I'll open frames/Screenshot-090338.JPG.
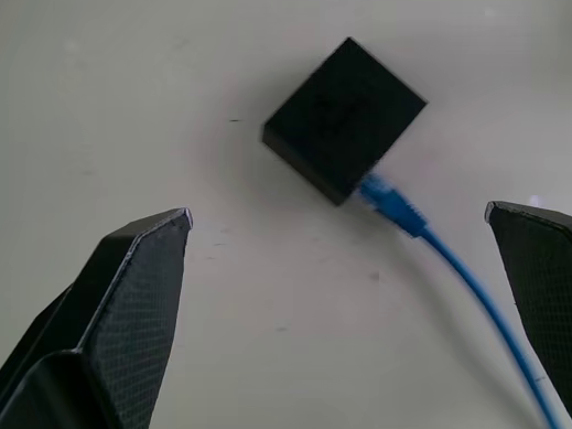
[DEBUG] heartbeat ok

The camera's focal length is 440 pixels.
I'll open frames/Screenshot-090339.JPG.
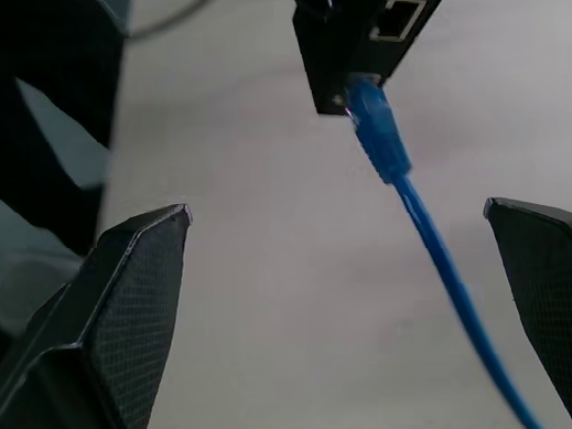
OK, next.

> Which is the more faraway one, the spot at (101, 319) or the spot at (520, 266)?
The spot at (520, 266).
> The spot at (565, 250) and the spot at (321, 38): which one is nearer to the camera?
The spot at (565, 250).
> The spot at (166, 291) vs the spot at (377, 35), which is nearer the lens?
The spot at (166, 291).
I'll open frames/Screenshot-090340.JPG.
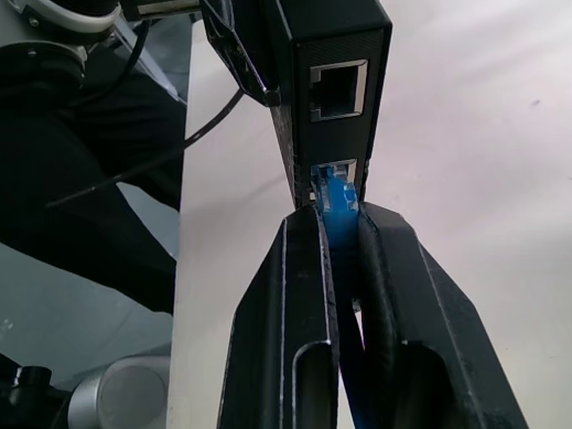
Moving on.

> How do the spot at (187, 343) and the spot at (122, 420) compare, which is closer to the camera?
The spot at (187, 343).
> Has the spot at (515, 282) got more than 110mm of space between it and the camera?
Yes.
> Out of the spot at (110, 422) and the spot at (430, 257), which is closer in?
The spot at (430, 257).
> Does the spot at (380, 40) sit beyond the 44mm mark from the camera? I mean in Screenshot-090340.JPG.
Yes.
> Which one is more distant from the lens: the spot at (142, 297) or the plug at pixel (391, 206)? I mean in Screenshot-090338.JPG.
The plug at pixel (391, 206).
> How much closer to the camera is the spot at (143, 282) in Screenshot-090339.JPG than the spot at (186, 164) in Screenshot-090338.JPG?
106mm.
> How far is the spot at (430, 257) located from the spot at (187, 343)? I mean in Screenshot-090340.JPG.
193mm.
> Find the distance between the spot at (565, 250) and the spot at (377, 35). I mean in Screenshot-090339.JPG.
69mm.
